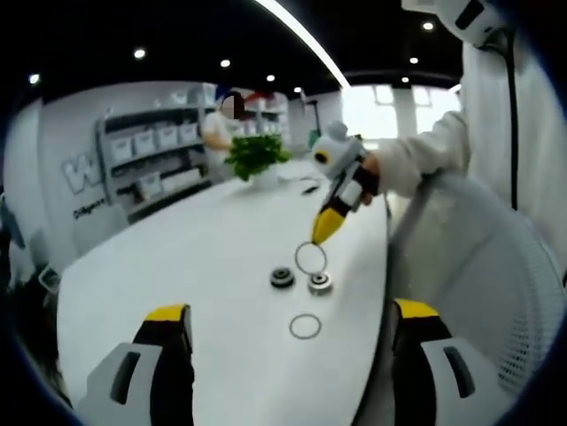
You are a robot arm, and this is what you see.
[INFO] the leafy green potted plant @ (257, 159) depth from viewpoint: 89.1 cm
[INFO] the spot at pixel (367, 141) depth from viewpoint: 449.2 cm
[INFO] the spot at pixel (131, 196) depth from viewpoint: 192.7 cm
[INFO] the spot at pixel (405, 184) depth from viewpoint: 28.9 cm
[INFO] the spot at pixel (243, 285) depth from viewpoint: 33.0 cm
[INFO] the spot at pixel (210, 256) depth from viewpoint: 43.7 cm
